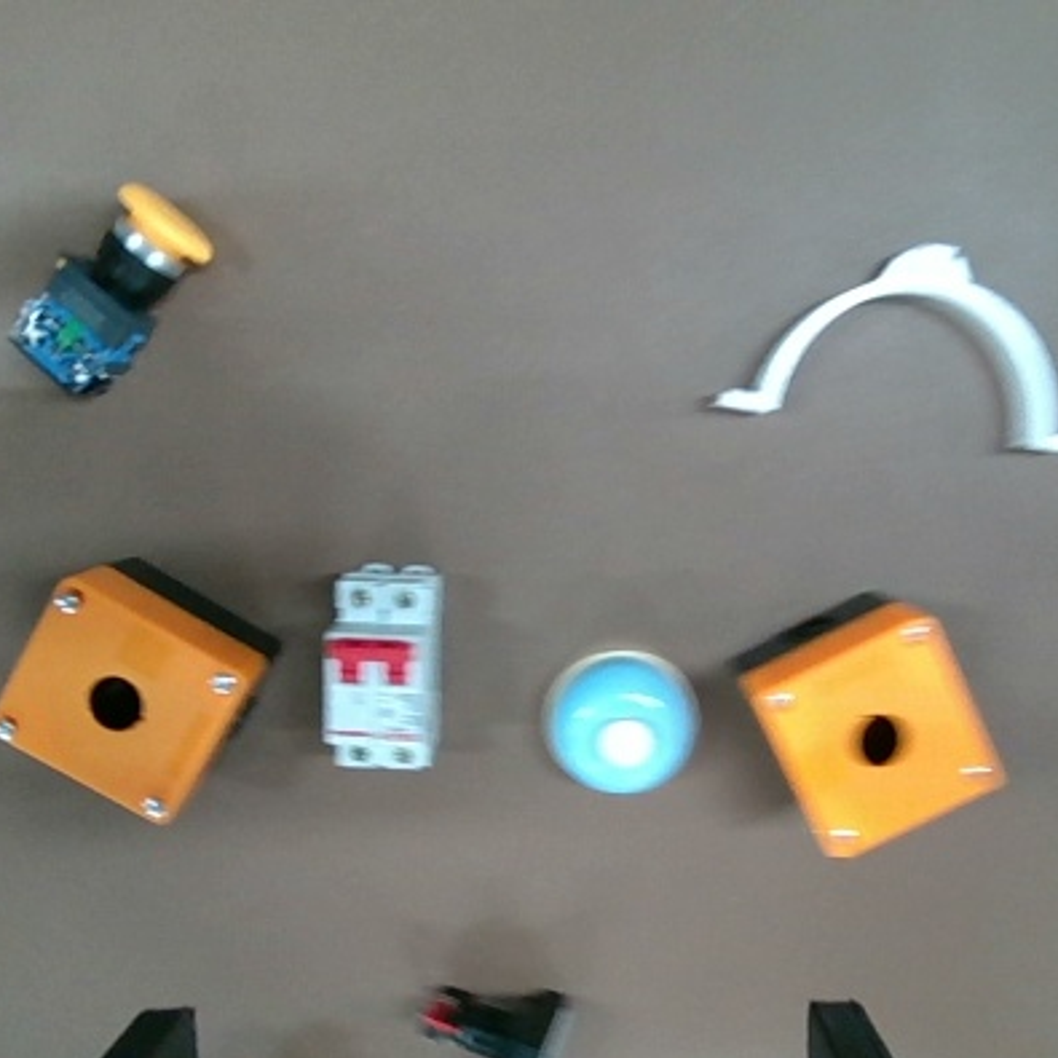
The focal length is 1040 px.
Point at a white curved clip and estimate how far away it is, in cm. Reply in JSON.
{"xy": [930, 274], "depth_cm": 41.3}
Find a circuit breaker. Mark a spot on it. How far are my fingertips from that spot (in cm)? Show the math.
Where the fingertips would meet: at (503, 1024), depth ≈ 16.4 cm
Circuit breaker: at (384, 641), depth ≈ 38.6 cm
Ahead = object depth - fingertip depth = 38.6 - 16.4 = 22.2 cm
Right of the fingertips ≈ -5.9 cm
Down from the fingertips ≈ -6.2 cm
Total distance = √(ahead² + right² + down²) = √(22.2² + (-5.9)² + (-6.2)²) = 23.8 cm
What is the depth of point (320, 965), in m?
0.490
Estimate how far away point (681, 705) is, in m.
0.437
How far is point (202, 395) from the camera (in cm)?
43.2
